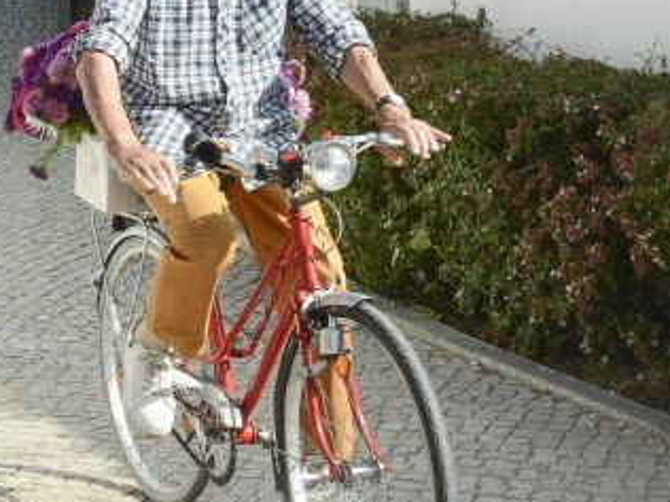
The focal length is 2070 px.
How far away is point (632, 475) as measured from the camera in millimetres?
5716

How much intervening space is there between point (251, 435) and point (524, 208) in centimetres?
194

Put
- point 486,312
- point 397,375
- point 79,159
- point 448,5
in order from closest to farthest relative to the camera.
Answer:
point 397,375
point 79,159
point 486,312
point 448,5

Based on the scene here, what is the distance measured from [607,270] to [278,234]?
1.59m

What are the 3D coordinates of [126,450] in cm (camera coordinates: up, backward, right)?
(-55, -571, -57)

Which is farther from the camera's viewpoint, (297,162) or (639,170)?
(639,170)

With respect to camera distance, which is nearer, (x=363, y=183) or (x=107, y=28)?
(x=107, y=28)

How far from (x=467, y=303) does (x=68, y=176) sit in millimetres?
3444

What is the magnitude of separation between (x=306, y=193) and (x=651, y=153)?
180 centimetres

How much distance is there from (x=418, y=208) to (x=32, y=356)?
56.7 inches

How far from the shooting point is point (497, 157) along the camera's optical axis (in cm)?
687

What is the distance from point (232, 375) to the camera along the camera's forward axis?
205 inches

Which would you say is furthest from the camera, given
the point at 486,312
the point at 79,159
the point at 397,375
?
the point at 486,312

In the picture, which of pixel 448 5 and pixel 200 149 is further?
pixel 448 5

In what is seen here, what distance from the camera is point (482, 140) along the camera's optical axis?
22.8ft

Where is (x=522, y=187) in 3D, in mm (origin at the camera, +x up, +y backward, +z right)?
(206, -6697, 606)

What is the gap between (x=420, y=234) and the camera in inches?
281

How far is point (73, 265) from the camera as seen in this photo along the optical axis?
8.28m

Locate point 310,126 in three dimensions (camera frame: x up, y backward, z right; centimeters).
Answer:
(49, -812, -10)

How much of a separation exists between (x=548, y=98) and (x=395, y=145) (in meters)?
2.27

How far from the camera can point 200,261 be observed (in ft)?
16.3

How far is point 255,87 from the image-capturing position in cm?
514

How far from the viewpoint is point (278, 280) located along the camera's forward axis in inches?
191
